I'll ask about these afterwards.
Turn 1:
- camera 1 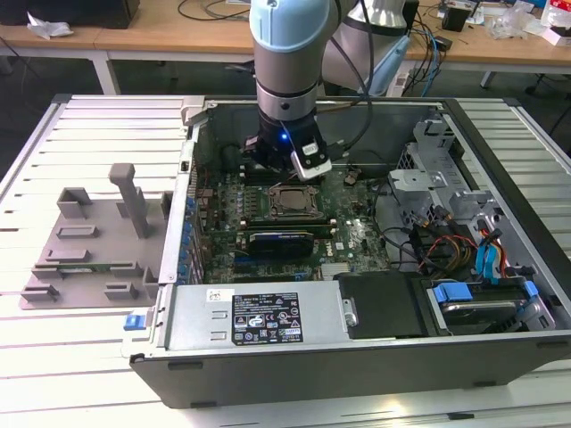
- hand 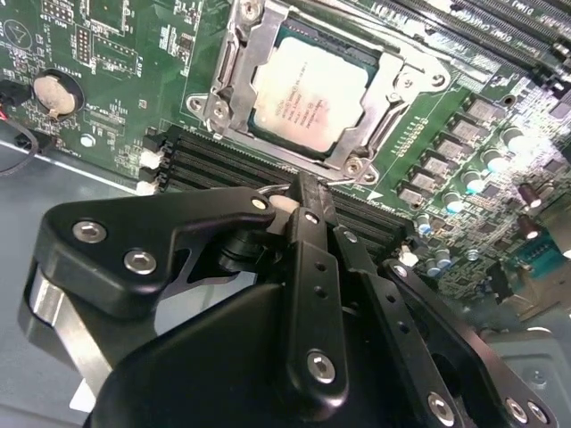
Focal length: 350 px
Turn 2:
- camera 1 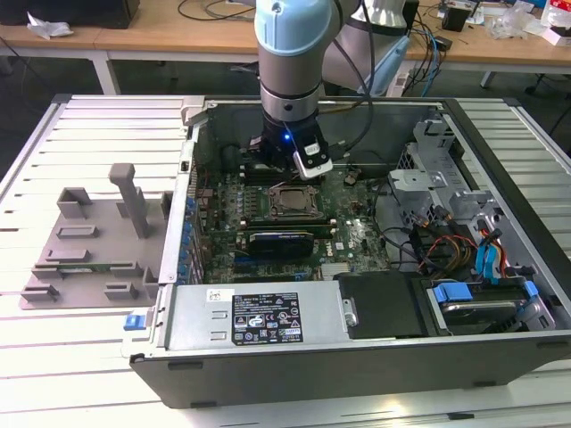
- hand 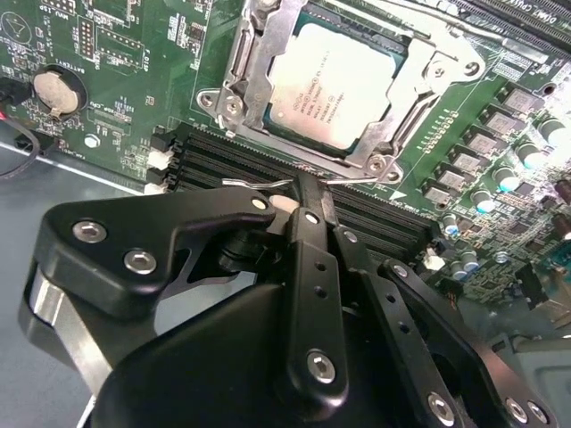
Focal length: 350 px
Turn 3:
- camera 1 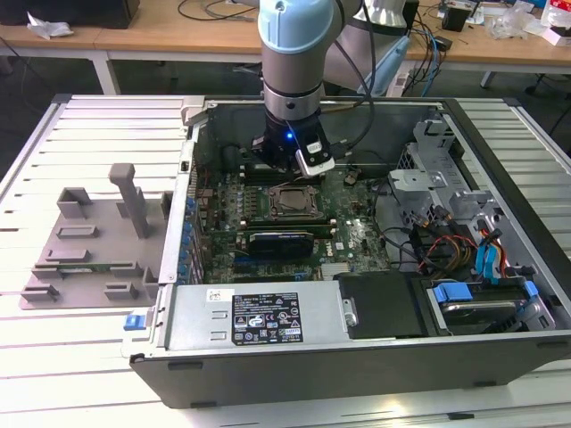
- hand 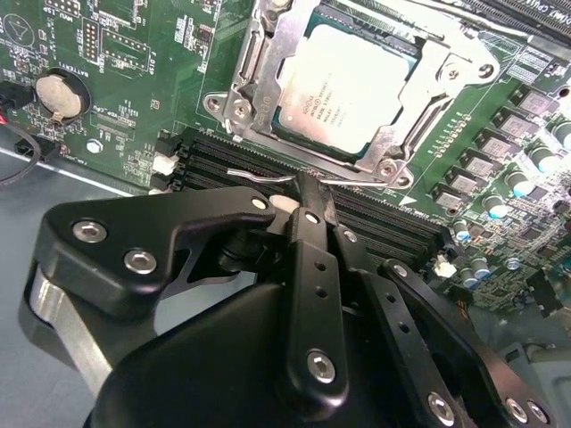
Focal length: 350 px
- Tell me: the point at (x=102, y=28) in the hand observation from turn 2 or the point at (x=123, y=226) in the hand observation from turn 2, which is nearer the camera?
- The point at (x=123, y=226) in the hand observation from turn 2.
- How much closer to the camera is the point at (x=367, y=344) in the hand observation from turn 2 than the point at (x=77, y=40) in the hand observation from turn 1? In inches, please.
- 2.9 in.
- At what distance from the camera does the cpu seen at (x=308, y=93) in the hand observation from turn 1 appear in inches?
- 6.0 in.
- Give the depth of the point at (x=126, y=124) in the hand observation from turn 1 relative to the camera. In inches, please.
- 7.3 in.
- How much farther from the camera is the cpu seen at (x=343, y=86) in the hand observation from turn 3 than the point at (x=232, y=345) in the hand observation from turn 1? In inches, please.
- 2.7 in.
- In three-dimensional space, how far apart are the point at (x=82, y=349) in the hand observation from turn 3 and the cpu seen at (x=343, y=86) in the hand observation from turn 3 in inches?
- 4.7 in.
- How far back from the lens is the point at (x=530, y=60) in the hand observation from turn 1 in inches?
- 5.4 in.
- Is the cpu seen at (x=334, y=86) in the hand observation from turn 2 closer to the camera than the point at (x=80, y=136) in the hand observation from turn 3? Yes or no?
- Yes.
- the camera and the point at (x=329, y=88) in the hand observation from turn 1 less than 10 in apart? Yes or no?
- Yes.
